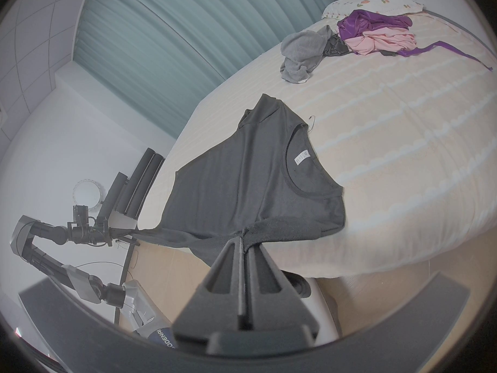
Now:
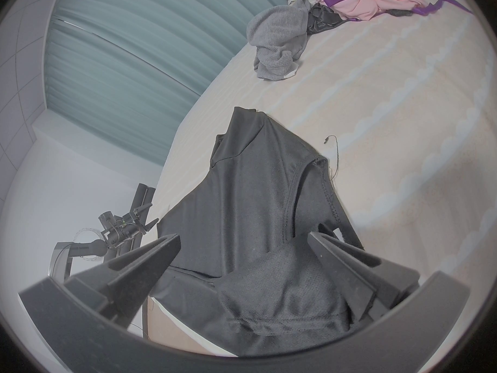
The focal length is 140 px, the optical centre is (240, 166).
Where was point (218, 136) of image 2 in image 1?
[247, 110]
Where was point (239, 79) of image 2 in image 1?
[267, 75]
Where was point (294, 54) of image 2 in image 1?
[308, 68]
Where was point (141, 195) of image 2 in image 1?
[147, 159]
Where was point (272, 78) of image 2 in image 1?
[290, 81]
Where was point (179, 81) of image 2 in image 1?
[208, 62]
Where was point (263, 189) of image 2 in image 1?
[273, 138]
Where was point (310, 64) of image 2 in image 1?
[316, 77]
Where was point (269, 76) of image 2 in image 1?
[289, 79]
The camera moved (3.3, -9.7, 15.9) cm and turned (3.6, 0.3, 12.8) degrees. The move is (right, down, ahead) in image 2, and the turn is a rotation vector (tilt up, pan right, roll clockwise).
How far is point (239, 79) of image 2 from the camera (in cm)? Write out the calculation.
Match in image 1: (267, 75)
Lens distortion: too large to triangulate
Depth by eye: about 49.5 cm
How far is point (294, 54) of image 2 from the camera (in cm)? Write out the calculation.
Match in image 1: (308, 68)
Lens distortion: too large to triangulate
Depth by eye: about 25.6 cm
